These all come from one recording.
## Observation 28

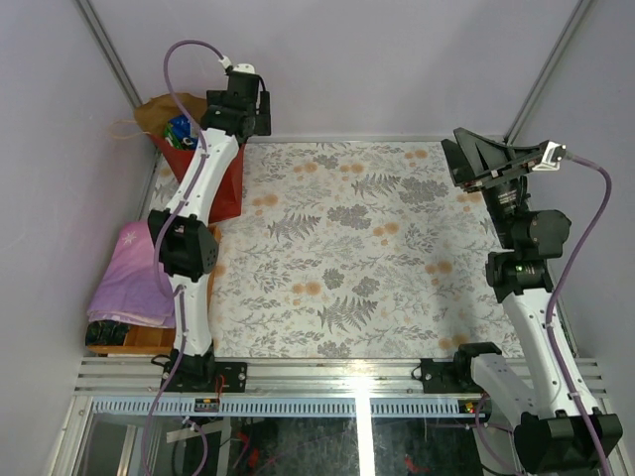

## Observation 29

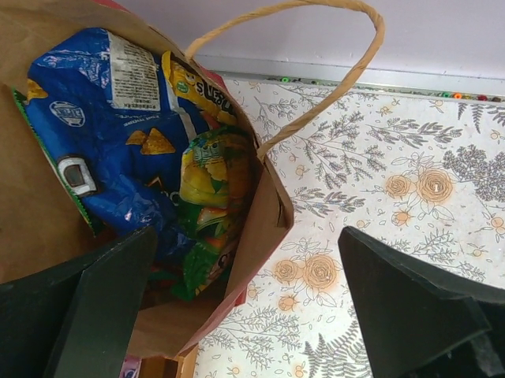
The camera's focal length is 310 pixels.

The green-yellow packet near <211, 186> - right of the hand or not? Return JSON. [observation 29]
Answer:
{"result": false}
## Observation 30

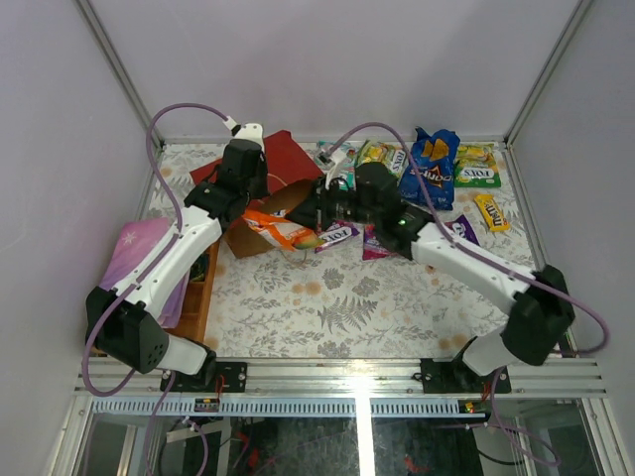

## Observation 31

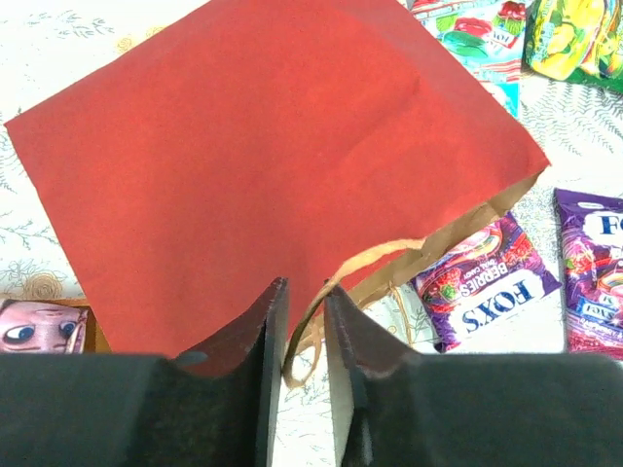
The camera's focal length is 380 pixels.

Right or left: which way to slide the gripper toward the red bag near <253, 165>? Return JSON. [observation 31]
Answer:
{"result": "left"}
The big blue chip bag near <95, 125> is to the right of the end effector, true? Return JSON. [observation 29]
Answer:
{"result": false}
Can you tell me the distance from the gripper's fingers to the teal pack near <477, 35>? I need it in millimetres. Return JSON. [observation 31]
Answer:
{"result_mm": 388}
